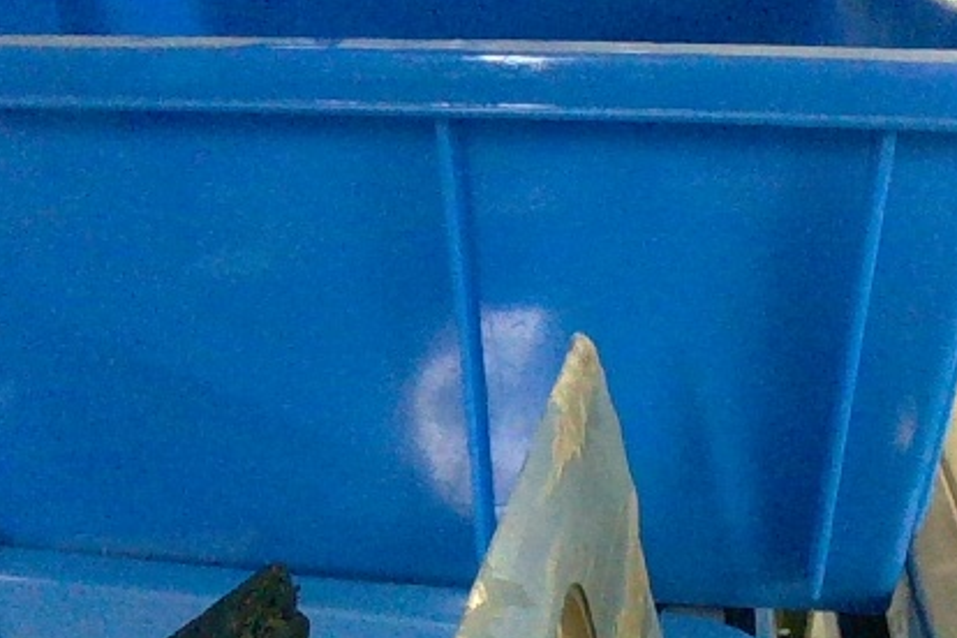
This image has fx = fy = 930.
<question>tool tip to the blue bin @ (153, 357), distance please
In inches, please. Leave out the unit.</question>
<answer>7.9</answer>
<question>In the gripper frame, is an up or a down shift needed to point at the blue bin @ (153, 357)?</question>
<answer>down</answer>
